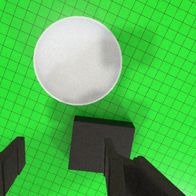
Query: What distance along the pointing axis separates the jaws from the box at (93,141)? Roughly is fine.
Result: About 21 centimeters.
